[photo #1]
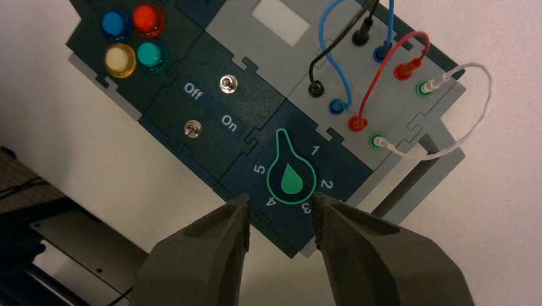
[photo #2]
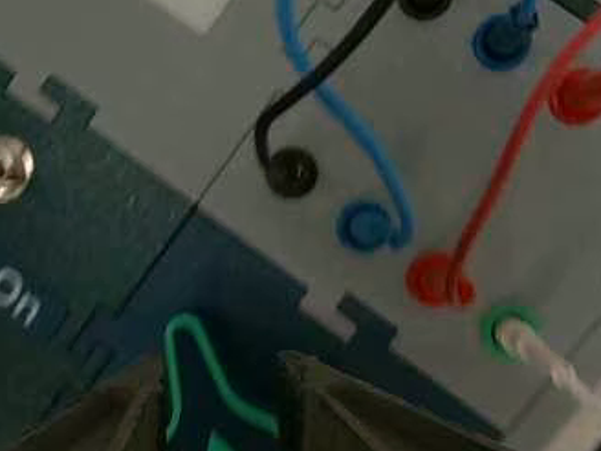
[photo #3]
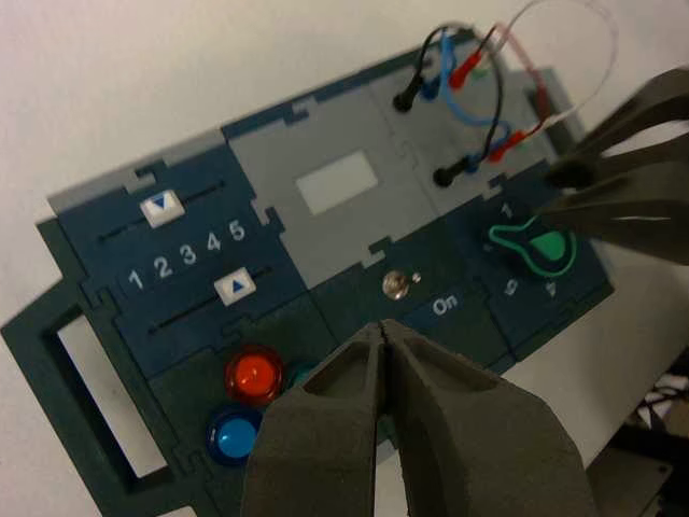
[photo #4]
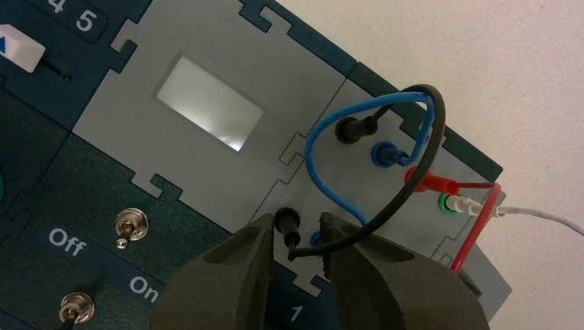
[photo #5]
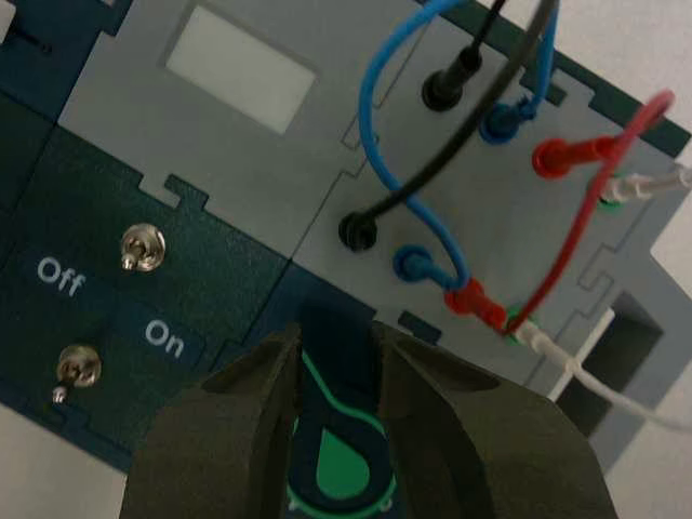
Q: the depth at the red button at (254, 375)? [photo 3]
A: 9.9 in
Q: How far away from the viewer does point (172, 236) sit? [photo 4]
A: 6.5 in
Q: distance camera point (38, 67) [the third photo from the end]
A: 13.1 in
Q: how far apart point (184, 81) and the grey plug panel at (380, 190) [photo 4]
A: 4.5 in
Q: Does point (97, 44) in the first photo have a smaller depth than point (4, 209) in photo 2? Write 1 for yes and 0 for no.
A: 0
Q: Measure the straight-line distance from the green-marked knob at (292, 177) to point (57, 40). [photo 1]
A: 14.9 in
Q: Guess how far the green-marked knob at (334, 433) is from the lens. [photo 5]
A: 6.1 in
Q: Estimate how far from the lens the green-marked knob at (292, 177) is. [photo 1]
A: 9.2 in
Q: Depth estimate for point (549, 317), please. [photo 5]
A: 6.9 in
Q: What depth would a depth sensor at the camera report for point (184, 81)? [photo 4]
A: 6.2 in
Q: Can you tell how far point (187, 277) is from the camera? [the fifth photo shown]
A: 6.6 in
